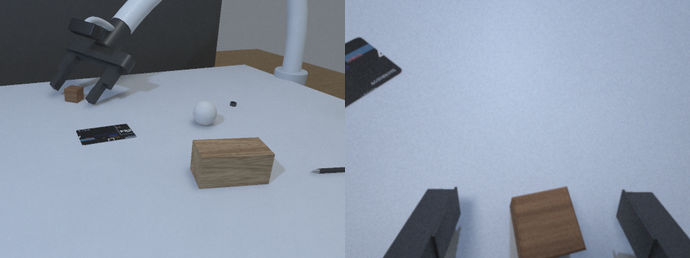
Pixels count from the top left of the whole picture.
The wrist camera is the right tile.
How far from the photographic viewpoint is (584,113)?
156mm

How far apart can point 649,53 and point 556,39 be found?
0.089 meters

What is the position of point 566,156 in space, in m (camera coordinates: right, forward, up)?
(0.032, 0.138, -0.018)

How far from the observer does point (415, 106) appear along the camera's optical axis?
0.148 m

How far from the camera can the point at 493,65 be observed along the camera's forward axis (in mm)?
172

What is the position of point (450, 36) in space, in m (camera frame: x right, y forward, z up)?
(-0.057, 0.184, 0.080)

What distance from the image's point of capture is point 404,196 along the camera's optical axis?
0.392ft

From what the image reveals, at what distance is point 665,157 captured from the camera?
14.3 cm

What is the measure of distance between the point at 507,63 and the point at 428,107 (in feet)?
0.231

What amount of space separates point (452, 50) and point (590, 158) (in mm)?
138

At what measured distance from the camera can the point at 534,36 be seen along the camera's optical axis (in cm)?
19.3

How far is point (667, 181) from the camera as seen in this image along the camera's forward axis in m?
0.135

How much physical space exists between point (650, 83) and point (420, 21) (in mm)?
208

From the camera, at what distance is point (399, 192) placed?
12.0cm

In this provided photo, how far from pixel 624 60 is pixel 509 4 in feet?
0.412

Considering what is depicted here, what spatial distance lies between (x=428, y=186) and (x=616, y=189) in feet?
0.367

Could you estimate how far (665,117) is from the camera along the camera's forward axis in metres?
0.160

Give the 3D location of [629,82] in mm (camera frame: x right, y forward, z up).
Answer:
(93, 174, 39)
